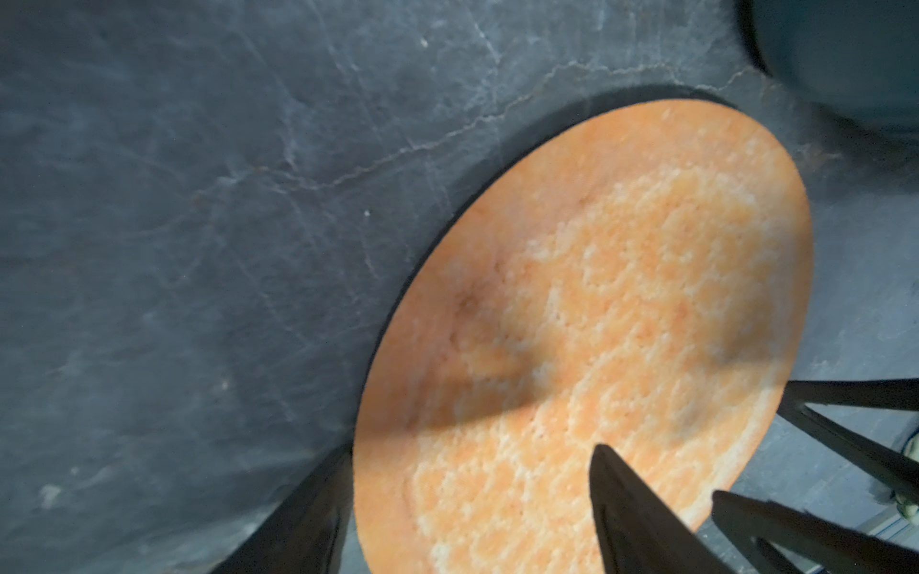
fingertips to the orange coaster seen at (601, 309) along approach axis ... 1.1 inches
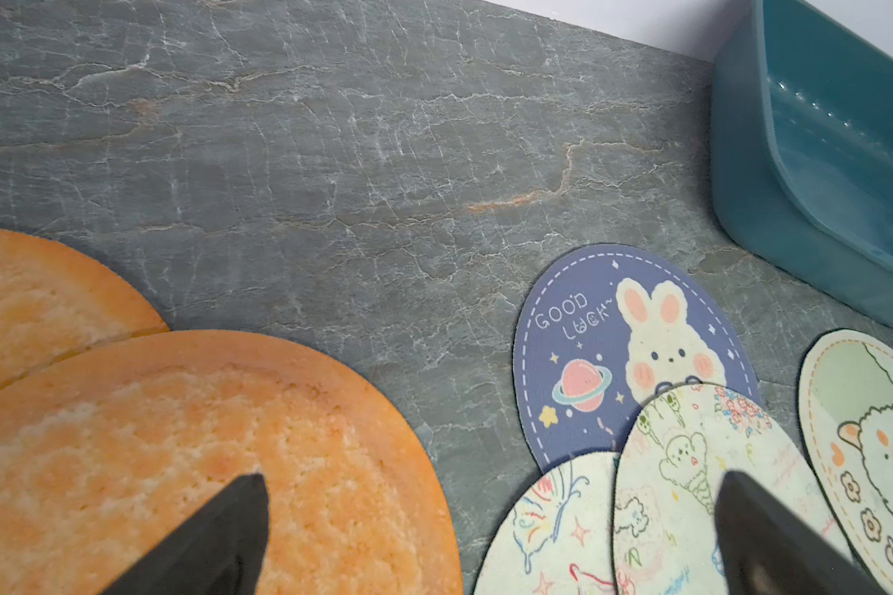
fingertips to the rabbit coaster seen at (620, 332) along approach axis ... 6.8 inches
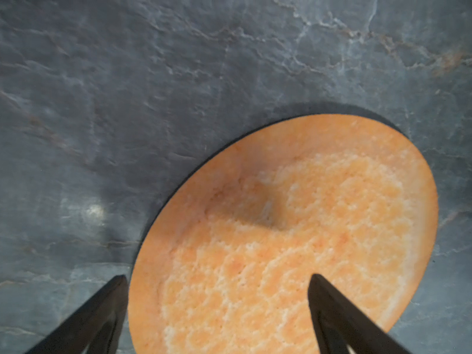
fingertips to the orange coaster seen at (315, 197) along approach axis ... 1.2 inches
